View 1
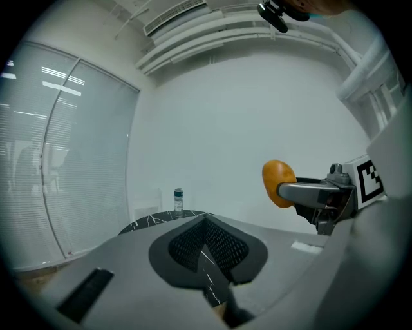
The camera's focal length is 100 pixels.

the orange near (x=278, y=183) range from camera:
13.7 centimetres.
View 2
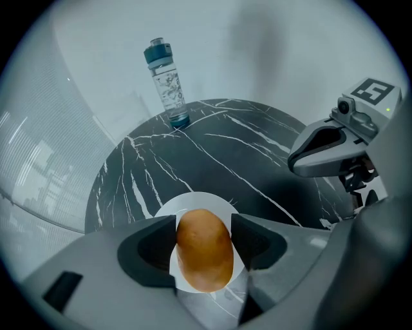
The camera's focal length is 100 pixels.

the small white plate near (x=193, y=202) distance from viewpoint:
15.1 centimetres.
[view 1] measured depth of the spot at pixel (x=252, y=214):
78.6 centimetres.
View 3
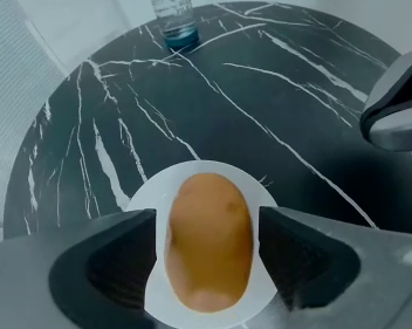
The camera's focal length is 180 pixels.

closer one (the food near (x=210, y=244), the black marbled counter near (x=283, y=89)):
The food.
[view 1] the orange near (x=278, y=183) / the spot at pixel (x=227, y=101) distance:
109.2 centimetres.
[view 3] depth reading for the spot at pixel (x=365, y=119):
9.4 centimetres.
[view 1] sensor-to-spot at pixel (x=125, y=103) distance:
104.7 centimetres.
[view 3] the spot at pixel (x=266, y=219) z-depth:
8.9 centimetres.
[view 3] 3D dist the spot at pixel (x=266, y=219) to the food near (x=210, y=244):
3.1 centimetres.
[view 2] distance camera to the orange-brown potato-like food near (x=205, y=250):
6.6 centimetres.
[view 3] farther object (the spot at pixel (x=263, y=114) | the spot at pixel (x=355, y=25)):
The spot at pixel (x=355, y=25).
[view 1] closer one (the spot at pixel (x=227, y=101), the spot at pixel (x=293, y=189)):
The spot at pixel (x=293, y=189).
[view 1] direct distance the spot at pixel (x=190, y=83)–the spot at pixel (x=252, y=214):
182.2 centimetres.
